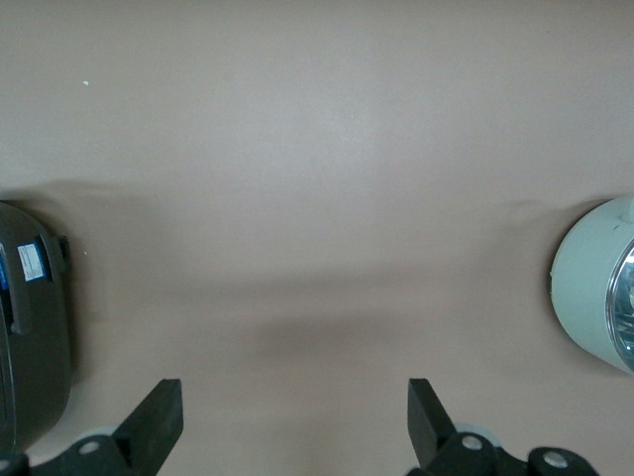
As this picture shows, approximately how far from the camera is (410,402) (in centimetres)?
19.3

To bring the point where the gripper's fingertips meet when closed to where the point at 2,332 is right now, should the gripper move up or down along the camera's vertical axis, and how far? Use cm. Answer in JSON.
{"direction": "down", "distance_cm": 3.9}

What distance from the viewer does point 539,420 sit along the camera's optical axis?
1.980 ft

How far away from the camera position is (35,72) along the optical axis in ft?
1.77

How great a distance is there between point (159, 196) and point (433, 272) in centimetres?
41.9

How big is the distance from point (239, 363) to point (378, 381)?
0.22 m

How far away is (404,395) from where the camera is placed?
1.960 ft

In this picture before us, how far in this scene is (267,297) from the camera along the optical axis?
578mm

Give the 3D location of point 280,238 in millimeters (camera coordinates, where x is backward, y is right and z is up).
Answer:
(-566, -58, 6)

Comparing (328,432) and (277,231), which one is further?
(328,432)

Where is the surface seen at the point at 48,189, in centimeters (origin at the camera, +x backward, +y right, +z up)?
(-55.9, -40.0, 7.7)

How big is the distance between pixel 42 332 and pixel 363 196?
18.19 inches

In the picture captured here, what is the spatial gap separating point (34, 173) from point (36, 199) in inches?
1.53

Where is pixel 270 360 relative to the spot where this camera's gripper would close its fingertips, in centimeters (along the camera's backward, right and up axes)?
(-42.7, -6.5, -12.0)

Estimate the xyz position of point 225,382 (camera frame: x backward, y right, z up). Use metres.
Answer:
(-0.596, -0.147, -0.218)

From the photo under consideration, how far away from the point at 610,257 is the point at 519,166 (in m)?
0.17

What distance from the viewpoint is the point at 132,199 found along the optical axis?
0.56 metres

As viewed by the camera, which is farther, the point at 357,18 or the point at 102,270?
the point at 102,270

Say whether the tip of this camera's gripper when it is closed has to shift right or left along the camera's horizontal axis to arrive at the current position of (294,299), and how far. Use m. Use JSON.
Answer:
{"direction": "left", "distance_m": 0.028}

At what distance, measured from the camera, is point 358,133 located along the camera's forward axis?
1.800ft

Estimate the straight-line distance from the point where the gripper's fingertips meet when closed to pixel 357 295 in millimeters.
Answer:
418

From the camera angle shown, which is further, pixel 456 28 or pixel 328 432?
pixel 328 432

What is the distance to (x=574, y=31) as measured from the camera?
531 millimetres

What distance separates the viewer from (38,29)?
53.2 cm

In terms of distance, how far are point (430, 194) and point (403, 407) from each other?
33.1cm
